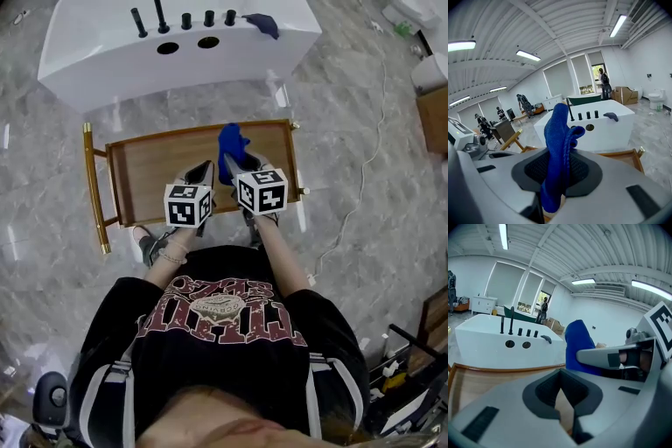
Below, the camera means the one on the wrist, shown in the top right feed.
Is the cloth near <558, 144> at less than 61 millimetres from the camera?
No.
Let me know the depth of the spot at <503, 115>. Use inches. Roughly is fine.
Looks like 141 inches.
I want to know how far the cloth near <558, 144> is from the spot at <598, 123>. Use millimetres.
I get 784 millimetres.
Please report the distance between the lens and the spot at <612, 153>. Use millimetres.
207 millimetres or so.
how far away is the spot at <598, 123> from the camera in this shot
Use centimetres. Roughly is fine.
72 centimetres.
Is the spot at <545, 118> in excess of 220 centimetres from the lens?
No.
